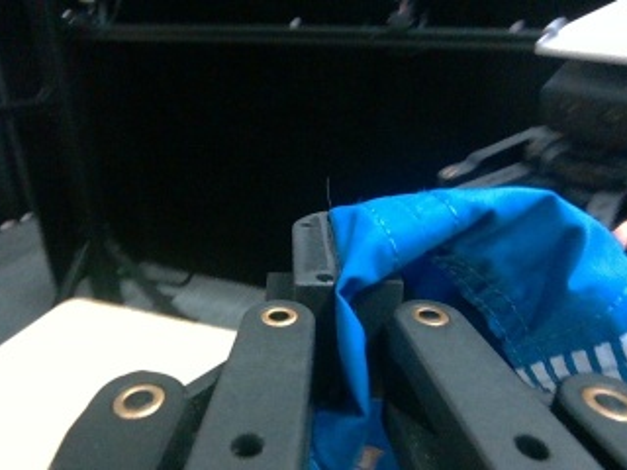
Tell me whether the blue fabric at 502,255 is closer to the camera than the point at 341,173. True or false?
True.
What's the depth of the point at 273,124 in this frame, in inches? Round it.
51 inches.
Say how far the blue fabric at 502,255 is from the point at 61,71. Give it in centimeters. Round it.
141 centimeters.
